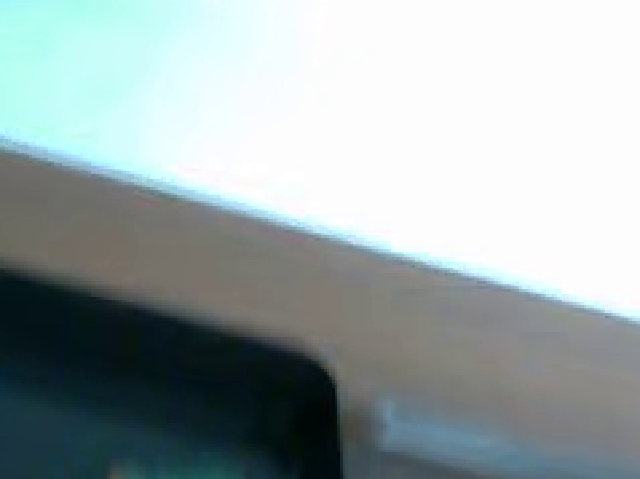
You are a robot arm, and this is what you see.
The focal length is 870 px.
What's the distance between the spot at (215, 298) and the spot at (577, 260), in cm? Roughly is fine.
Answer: about 30 cm
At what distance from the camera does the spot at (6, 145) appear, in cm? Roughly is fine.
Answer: about 61 cm
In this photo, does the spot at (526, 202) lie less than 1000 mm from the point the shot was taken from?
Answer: yes
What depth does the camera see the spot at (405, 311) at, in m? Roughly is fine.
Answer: about 0.58 m
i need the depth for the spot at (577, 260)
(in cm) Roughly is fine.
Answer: about 68 cm
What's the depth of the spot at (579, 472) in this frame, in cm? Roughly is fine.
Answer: about 48 cm
